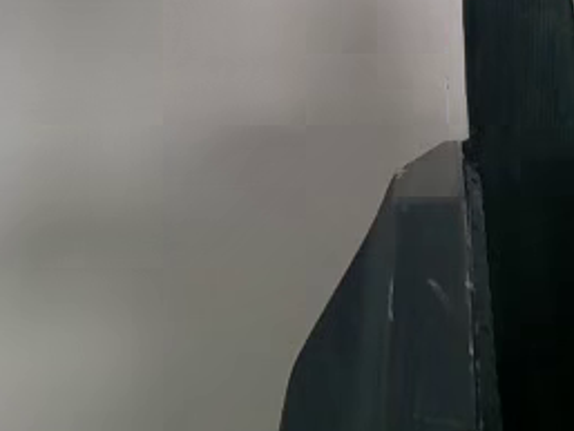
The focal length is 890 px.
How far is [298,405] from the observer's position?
2.62 inches

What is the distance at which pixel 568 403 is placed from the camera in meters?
0.084

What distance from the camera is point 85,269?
14.3 cm

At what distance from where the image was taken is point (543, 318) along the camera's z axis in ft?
0.278

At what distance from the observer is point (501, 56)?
0.088m

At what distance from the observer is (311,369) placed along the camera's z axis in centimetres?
6.8

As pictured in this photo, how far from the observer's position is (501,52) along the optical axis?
0.088m

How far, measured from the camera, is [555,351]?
84 millimetres

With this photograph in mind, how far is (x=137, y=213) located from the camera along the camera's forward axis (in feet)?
0.477

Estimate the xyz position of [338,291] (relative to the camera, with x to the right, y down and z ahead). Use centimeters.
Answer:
(0.4, 0.6, 7.3)
